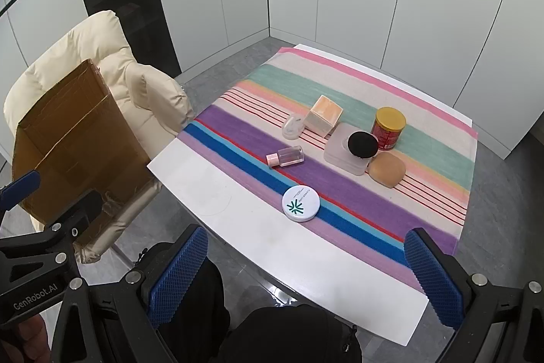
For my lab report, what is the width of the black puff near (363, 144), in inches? Approx. 2.1 in.
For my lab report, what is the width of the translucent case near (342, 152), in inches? Approx. 3.1 in.
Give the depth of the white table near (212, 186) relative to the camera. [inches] Approx. 14.7 in.
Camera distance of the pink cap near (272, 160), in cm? Approx. 38.3 cm.
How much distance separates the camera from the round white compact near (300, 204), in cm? Approx. 34.3 cm.
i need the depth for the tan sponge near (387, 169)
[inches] Approx. 15.0 in.
